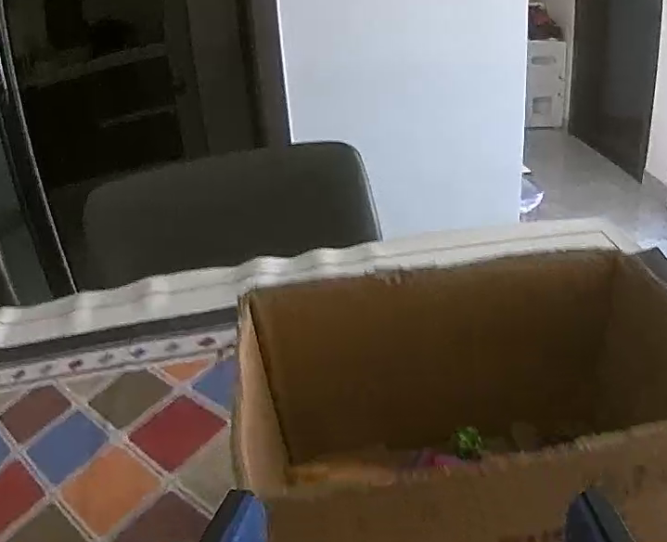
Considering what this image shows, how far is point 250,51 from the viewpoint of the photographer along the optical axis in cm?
130.8

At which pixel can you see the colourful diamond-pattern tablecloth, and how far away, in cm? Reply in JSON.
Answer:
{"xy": [52, 494], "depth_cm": 39.5}

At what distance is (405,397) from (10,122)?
145.3 cm

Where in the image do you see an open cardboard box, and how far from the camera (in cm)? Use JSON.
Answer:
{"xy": [488, 522], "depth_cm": 21.3}

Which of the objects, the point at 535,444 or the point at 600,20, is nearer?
the point at 535,444

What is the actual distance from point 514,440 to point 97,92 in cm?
322.9

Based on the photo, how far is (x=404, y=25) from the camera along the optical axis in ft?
4.140

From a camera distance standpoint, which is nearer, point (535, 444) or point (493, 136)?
point (535, 444)

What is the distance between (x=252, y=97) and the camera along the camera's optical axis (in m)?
1.363

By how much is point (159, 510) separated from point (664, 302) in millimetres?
361

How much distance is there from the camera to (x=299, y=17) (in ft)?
4.040

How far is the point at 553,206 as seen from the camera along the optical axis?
96.13 inches

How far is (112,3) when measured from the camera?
2934 millimetres

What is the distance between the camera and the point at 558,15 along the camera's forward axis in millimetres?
3195

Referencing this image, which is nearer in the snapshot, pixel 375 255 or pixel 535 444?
pixel 535 444

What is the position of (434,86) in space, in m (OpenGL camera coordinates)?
(0.235, 0.459, -1.344)

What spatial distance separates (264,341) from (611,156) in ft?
10.427

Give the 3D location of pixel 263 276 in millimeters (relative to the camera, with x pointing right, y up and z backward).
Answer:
(-79, -5, -645)

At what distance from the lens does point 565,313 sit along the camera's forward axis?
339 mm
